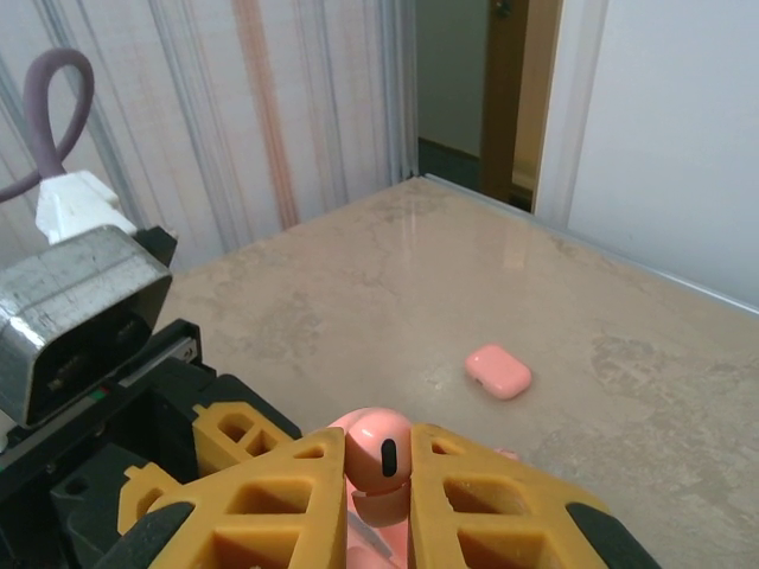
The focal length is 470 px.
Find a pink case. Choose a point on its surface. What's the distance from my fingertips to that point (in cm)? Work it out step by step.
Where the fingertips would meet: pixel (380, 450), depth ≈ 9.4 cm
Pink case: pixel (493, 368), depth ≈ 43.8 cm
Ahead = object depth - fingertip depth = 43.8 - 9.4 = 34.4 cm
Right of the fingertips ≈ 10.9 cm
Down from the fingertips ≈ 4.7 cm
Straight-line distance = √(ahead² + right² + down²) = √(34.4² + 10.9² + 4.7²) = 36.4 cm
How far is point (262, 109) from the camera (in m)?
0.693
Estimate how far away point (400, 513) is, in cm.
9.5
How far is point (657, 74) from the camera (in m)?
0.562
